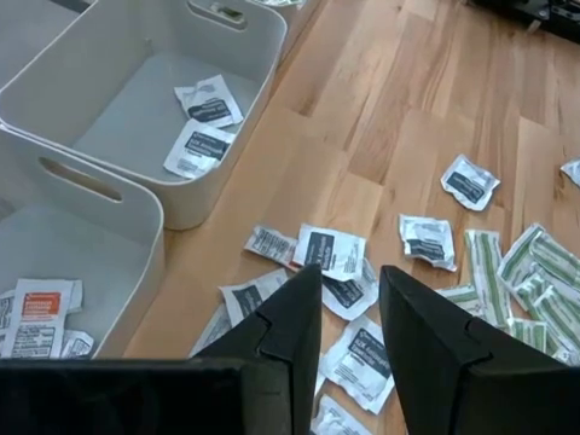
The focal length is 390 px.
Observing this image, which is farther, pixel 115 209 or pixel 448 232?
pixel 448 232

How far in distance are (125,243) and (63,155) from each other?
0.082 meters

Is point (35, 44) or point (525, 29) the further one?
point (35, 44)

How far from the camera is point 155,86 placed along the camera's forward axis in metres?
0.377

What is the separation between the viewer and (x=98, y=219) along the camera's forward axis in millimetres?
294

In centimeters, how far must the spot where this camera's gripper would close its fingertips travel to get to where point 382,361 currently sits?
20.2

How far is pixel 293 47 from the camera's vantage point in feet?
1.430

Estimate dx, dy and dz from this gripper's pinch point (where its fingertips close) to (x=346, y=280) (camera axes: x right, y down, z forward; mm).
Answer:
(26, 30, 195)

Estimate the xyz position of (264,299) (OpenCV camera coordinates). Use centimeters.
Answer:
(-1.9, 6.1, 29.5)

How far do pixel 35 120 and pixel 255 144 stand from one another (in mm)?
166

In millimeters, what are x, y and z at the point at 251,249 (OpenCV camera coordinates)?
(-29, 25, 313)

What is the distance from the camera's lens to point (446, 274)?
12.87 inches

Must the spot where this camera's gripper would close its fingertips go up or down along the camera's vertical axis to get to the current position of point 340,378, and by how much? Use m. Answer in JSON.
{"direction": "down", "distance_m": 0.094}

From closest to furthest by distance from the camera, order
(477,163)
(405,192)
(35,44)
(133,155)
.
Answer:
(133,155), (405,192), (477,163), (35,44)

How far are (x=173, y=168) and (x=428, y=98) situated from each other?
0.942 feet

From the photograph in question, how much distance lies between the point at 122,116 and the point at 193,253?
145 mm

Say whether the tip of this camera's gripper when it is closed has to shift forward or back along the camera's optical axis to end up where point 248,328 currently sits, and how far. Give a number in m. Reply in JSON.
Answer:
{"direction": "back", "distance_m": 0.039}

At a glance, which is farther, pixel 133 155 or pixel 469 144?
pixel 469 144

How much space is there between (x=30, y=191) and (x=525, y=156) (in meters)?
0.460

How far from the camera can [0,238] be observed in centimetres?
28.9

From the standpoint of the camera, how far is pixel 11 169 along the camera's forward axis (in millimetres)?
269

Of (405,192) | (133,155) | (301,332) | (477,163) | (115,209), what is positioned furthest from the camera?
(477,163)

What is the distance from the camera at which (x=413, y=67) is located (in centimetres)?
45.3

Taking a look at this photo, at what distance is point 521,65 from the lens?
489 mm

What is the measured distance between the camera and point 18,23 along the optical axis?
5.100 feet

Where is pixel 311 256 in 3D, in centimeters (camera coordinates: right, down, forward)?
(1.8, 3.1, 31.3)

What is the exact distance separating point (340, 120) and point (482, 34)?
0.280 m
